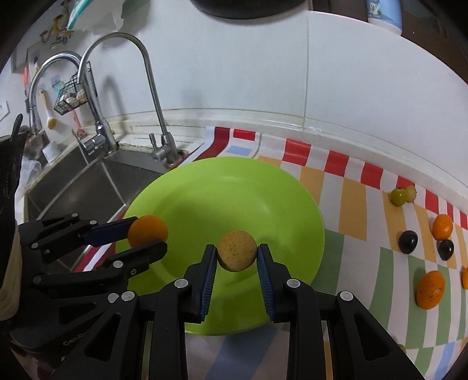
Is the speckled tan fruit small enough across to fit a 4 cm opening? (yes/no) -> Yes
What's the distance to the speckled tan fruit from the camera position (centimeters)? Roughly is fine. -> 11 cm
